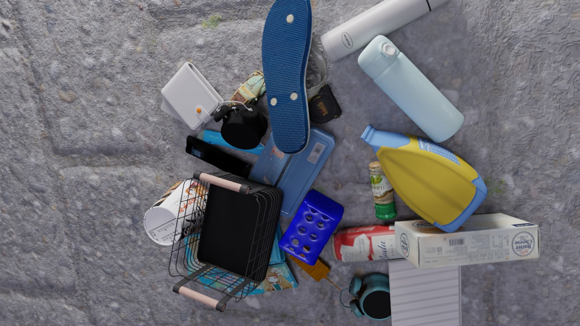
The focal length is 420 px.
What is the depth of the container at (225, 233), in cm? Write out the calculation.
Edges: (243, 177), (206, 305)
Physical size parallel to the image plane ≈ 25.9 cm
Size in the image = √((243 − 206)² + (305 − 177)²) = 133 px
Distance = focal length × physical size / size in the image = 420 × 25.9 / 133 = 81.8 cm
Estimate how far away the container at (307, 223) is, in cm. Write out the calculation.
Edges: (328, 197), (294, 257)
Physical size parallel to the image plane ≈ 13.7 cm
Size in the image = √((328 − 294)² + (257 − 197)²) = 69 px
Distance = focal length × physical size / size in the image = 420 × 13.7 / 69 = 83.4 cm
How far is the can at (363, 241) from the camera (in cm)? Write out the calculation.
Edges: (332, 245), (395, 241)
Physical size parallel to the image plane ≈ 12.4 cm
Size in the image = √((395 − 332)² + (245 − 241)²) = 63 px
Distance = focal length × physical size / size in the image = 420 × 12.4 / 63 = 82.7 cm
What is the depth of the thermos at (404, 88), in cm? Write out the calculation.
Edges: (366, 45), (454, 134)
Physical size parallel to the image plane ≈ 21.2 cm
Size in the image = √((454 − 366)² + (134 − 45)²) = 125 px
Distance = focal length × physical size / size in the image = 420 × 21.2 / 125 = 71.2 cm
